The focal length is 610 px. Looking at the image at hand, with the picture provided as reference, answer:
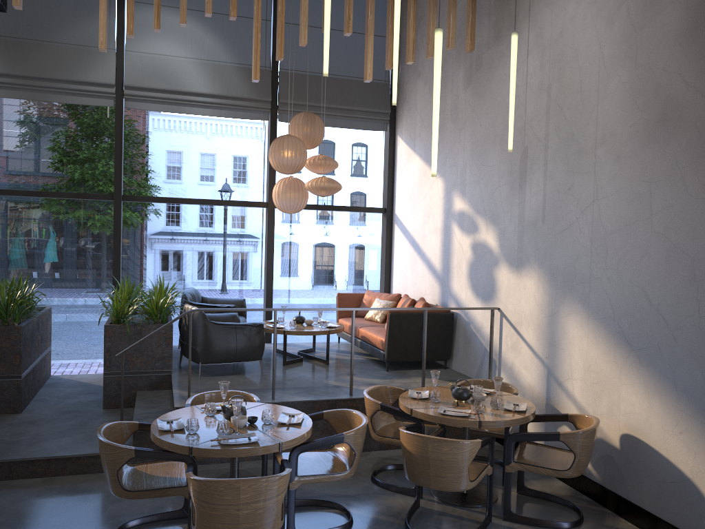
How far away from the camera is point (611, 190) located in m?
4.83

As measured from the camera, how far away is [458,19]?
7.37 meters

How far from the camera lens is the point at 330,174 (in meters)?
26.6

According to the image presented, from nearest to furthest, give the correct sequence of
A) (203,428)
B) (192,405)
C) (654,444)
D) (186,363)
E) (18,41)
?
(203,428) → (654,444) → (192,405) → (186,363) → (18,41)

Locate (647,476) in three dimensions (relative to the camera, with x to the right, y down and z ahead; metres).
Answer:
(2.14, 1.54, 4.43)

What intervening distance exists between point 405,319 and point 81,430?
11.6ft

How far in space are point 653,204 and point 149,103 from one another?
21.2 ft

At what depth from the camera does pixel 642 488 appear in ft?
14.7

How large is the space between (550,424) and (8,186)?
23086mm

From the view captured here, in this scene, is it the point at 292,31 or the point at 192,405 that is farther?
the point at 292,31

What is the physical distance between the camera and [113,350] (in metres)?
6.49

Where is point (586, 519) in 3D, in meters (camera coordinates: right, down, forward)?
(1.76, 1.92, 4.59)

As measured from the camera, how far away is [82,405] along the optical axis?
662 centimetres

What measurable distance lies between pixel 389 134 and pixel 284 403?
16.4 ft

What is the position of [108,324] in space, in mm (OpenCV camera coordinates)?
(-2611, 637, 6531)

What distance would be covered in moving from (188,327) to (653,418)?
457cm

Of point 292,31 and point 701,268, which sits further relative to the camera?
point 292,31

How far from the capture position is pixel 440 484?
4.09 meters

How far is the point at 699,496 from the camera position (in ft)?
13.1

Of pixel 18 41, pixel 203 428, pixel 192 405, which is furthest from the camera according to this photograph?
pixel 18 41

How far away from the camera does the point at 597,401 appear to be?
4944 millimetres

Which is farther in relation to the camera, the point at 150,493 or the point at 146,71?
the point at 146,71

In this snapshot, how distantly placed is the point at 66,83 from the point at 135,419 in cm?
473
